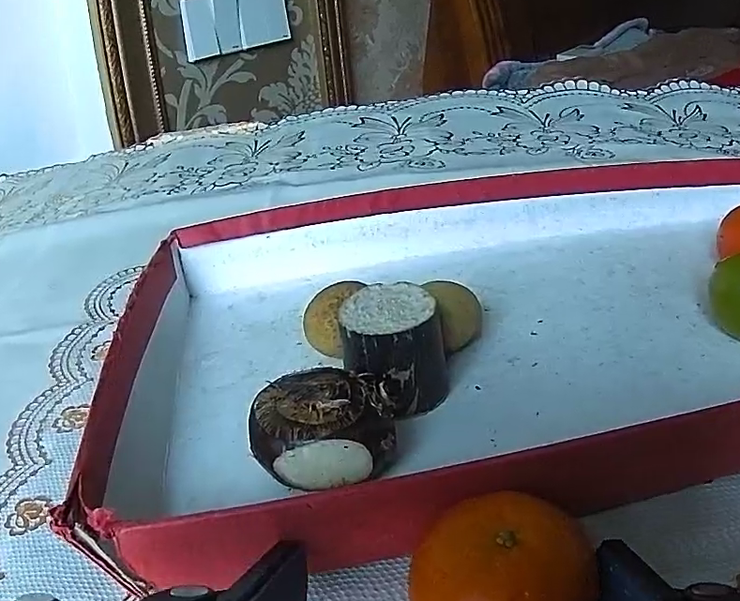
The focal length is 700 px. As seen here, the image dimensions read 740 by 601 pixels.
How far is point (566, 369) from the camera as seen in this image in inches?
9.43

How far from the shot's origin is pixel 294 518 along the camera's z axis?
5.91 inches

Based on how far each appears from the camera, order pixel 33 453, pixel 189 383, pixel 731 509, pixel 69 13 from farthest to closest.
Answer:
pixel 69 13 → pixel 189 383 → pixel 33 453 → pixel 731 509

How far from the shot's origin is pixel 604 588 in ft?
0.41

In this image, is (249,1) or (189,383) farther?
(249,1)

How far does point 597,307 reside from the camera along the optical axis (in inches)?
10.85

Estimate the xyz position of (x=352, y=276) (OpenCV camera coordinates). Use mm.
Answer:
(-8, -11, 323)

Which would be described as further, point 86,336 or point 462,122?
point 462,122

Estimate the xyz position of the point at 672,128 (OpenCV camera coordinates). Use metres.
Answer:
(0.249, -0.151, 0.543)

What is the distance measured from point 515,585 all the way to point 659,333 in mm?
156

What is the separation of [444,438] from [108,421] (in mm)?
104

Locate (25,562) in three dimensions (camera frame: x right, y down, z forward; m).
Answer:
(-0.107, 0.075, 0.186)

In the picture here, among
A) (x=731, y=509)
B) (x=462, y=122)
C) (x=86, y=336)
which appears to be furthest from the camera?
(x=462, y=122)

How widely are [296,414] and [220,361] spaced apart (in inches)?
3.50

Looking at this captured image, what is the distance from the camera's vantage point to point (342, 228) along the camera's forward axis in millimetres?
324

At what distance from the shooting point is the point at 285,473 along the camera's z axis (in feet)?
0.62

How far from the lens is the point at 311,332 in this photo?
0.25 metres

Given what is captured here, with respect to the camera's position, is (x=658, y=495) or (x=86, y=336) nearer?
(x=658, y=495)

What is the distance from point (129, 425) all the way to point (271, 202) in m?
0.24

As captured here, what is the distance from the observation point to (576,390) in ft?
0.75

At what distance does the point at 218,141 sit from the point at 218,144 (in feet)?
0.06

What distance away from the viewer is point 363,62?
117.9cm

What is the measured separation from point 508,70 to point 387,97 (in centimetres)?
22.2
